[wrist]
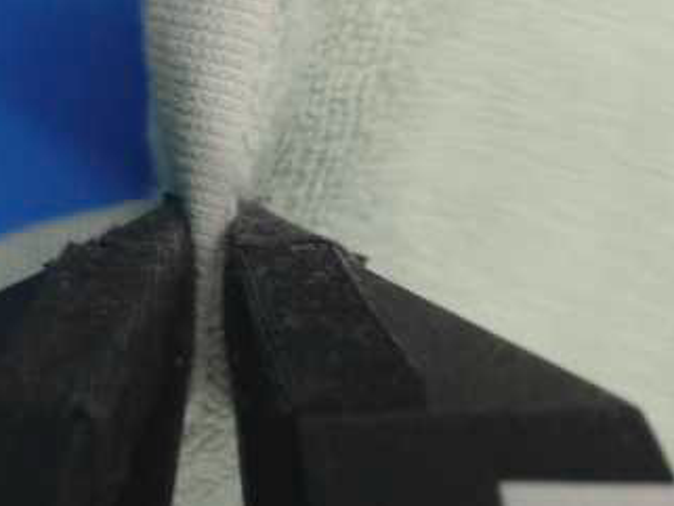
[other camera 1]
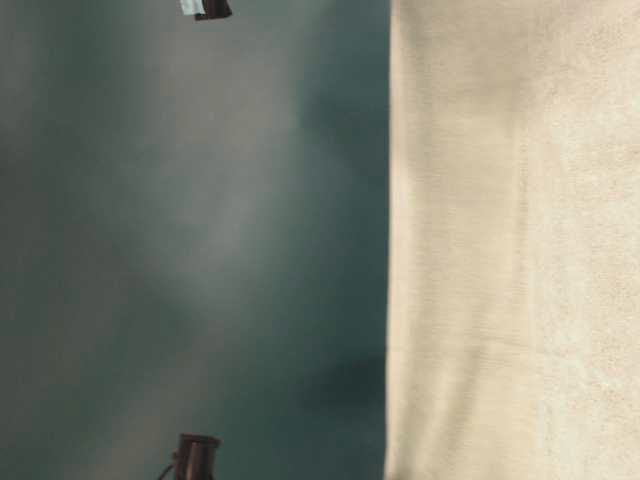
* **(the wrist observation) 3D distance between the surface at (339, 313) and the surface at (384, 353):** 1.1 centimeters
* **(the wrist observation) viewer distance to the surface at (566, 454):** 8.9 centimeters
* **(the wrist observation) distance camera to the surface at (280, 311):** 11.7 centimeters
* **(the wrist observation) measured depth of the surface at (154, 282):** 12.5 centimeters
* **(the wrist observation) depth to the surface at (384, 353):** 10.7 centimeters
